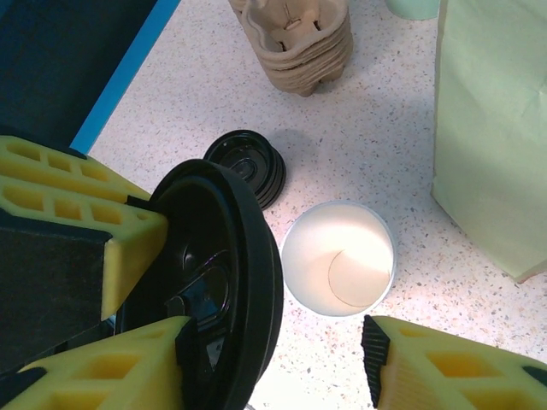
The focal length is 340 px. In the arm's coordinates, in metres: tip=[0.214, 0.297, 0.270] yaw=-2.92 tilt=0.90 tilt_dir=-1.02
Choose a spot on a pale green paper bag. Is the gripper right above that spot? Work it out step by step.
Pale green paper bag: at (491, 115)
Where the gripper would land: (279, 332)
Error right in the image ≈ 0.081 m
Error up in the image ≈ 0.094 m
Image right, in the arm's axes = (cos(yaw), sin(yaw)) = (cos(-2.92), sin(-2.92)) = (-0.976, -0.220)
Image up, in the arm's axes = (-sin(yaw), cos(yaw)) = (0.220, -0.976)
Move = error right × image right + error up × image up = 0.081 × (-0.976, -0.220) + 0.094 × (0.220, -0.976) = (-0.058, -0.110) m
Goal = tip + move = (0.214, 0.297) + (-0.058, -0.110) = (0.156, 0.187) m
Length of the move = √((-0.058)² + (-0.110)²) = 0.124 m
Lined up (within 0.02 m)? 0.124 ≥ 0.02, so no
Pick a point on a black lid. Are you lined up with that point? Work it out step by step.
Black lid: at (244, 151)
Where the gripper would land: (279, 332)
Error right in the image ≈ -0.127 m
Error up in the image ≈ 0.206 m
Image right, in the arm's axes = (cos(yaw), sin(yaw)) = (cos(-2.92), sin(-2.92)) = (-0.976, -0.220)
Image up, in the arm's axes = (-sin(yaw), cos(yaw)) = (0.220, -0.976)
Move = error right × image right + error up × image up = -0.127 × (-0.976, -0.220) + 0.206 × (0.220, -0.976) = (0.169, -0.173) m
Goal = tip + move = (0.214, 0.297) + (0.169, -0.173) = (0.383, 0.124) m
Length of the move = √(0.169² + (-0.173)²) = 0.242 m
Lined up (within 0.02 m)? 0.242 ≥ 0.02, so no
